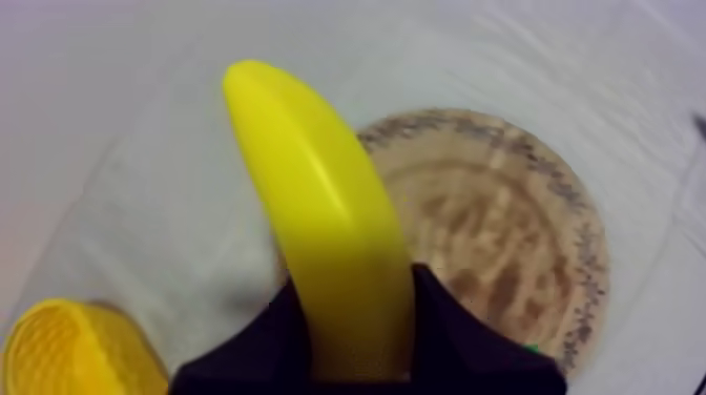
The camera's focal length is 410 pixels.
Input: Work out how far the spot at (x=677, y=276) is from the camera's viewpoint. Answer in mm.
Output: 330 millimetres, roughly.
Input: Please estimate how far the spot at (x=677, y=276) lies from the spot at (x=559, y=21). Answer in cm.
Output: About 32.6 centimetres apart.
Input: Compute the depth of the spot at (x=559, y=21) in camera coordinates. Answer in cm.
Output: 41.0 centimetres or so.
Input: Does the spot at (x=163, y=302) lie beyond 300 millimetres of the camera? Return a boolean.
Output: True
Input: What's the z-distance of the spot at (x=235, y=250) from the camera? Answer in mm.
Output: Depth: 410 millimetres.
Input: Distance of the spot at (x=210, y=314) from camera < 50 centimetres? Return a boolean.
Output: True
